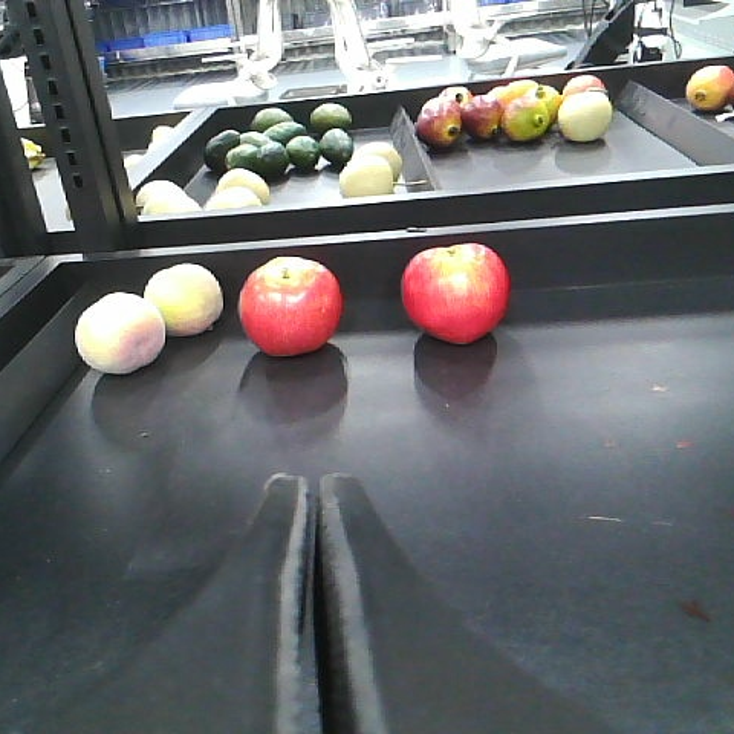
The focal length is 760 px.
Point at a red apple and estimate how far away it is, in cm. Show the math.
Position in the image: (289, 306)
Endpoints: (239, 306), (341, 306)
Span in the image = 341 - 239 = 102 px
True span ≈ 9.6 cm
Distance from the camera = focal length · true span / span in the image = 760 · 9.6 / 102 = 71.5 cm
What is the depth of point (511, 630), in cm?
41.3
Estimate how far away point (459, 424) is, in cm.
59.3
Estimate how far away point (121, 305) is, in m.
0.713
